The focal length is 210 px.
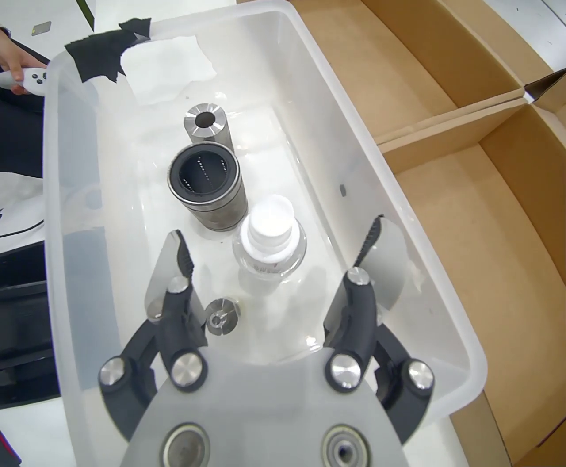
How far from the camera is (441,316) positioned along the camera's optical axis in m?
0.106

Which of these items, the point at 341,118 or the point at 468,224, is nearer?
the point at 341,118

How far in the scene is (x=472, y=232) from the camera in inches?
8.28

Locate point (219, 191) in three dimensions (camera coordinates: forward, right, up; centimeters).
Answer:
(14.5, -3.8, 2.2)

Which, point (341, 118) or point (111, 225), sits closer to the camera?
point (341, 118)

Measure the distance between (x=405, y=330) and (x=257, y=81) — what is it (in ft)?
0.874

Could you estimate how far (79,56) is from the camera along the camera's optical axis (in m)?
0.149

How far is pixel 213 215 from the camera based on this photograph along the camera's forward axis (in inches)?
6.38

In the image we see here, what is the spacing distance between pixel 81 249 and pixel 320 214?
189 millimetres

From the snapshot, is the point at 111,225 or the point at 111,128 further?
the point at 111,128

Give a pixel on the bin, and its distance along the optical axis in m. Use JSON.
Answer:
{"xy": [353, 128], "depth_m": 0.130}

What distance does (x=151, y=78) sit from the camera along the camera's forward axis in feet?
0.600

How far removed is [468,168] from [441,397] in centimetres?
24.9

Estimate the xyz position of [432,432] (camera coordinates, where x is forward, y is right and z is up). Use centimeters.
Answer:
(16.2, 13.8, -18.2)

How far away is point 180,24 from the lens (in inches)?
6.18

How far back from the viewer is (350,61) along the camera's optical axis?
27.3 cm

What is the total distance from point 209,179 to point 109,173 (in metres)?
0.114

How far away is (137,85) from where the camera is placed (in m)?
0.184
